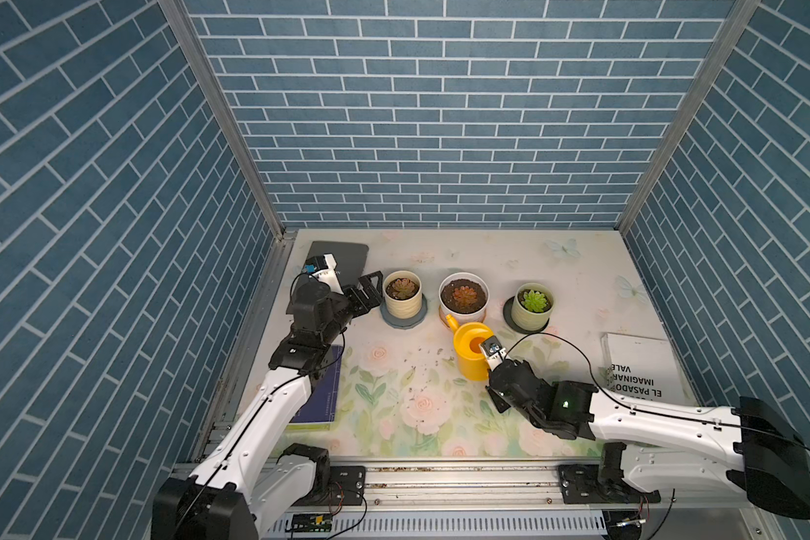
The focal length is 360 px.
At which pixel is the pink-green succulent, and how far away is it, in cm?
(400, 288), 97.1 cm
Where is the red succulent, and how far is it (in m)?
(465, 295), 0.935 m
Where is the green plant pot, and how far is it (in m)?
(532, 304), 0.940 m
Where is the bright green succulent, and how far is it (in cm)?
(535, 301), 94.7 cm
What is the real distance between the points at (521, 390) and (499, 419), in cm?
29.7
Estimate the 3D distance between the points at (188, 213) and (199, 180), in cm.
9.8
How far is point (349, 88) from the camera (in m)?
0.903
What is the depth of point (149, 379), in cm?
69.8
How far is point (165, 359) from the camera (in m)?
0.749
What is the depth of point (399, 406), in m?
0.859
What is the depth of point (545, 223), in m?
1.257
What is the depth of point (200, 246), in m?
0.857
